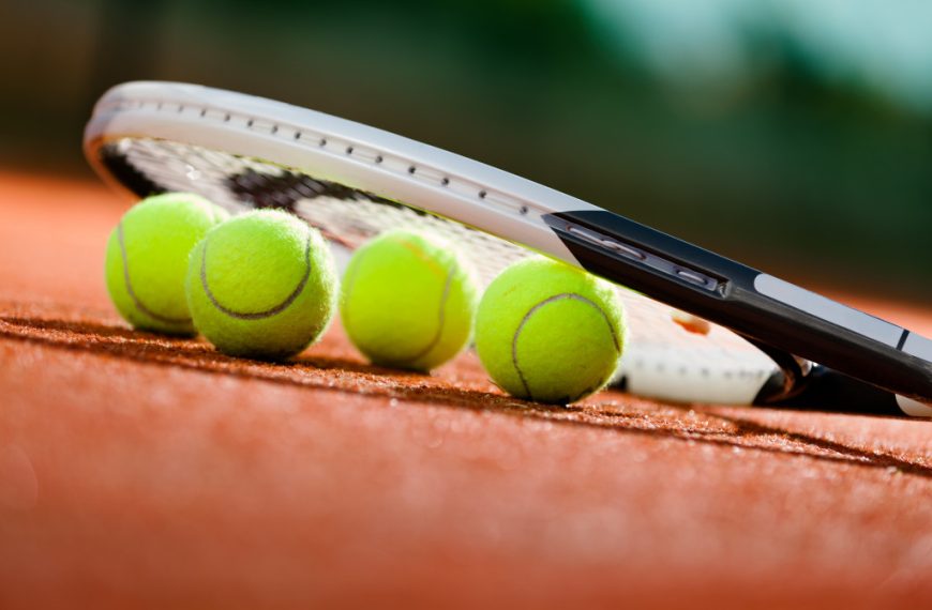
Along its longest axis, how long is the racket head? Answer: Approximately 32 centimetres
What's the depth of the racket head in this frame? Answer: Approximately 64 centimetres
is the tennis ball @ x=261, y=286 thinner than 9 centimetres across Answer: Yes
